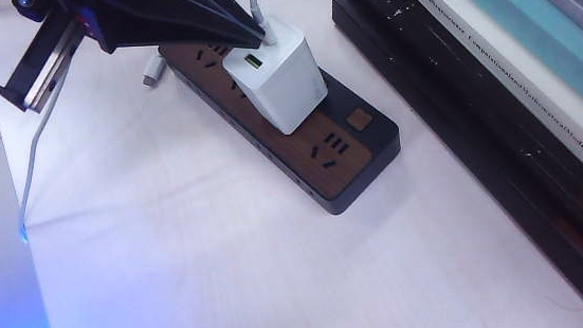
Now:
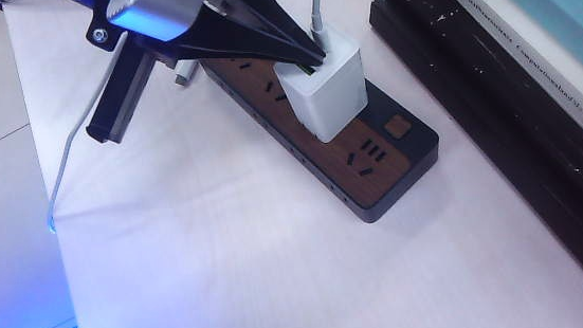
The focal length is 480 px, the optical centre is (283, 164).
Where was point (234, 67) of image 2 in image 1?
[200, 66]
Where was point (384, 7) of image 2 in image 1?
[345, 4]
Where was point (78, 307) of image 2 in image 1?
[50, 311]
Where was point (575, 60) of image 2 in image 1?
[522, 49]
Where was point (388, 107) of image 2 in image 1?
[347, 99]
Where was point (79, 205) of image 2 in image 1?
[49, 209]
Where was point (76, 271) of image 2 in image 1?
[47, 275]
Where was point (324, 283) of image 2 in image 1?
[292, 276]
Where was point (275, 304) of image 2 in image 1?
[245, 299]
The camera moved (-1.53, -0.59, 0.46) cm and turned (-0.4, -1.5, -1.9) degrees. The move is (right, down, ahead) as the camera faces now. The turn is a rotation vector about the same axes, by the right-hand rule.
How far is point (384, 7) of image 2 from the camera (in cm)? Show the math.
In image 1: (345, 4)
Lens distortion: small
Corrected for the turn = (345, 4) rotated by (0.4, 1.5, 1.9) degrees = (363, 2)
Shift in x = 363 - 384 = -21 px
Pixels from centre = 363 - 283 = 80 px
Depth = (focal length · move right - pixels from centre · move ahead) / shift = (480 · (-1.53) - 80 · 0.46) / (-21) = (-734.4 - 36.8) / (-21) = -771.2 / (-21) = 36.7 cm
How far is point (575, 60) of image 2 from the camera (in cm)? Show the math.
In image 1: (522, 49)
Lens distortion: small
Corrected for the turn = (522, 49) rotated by (0.4, 1.5, 1.9) degrees = (542, 52)
Shift in x = 542 - 575 = -33 px
Pixels from centre = 542 - 283 = 259 px
Depth = (focal length · move right - pixels from centre · move ahead) / shift = (480 · (-1.53) - 259 · 0.46) / (-33) = (-734.4 - 119.14) / (-33) = -853.54 / (-33) = 25.9 cm
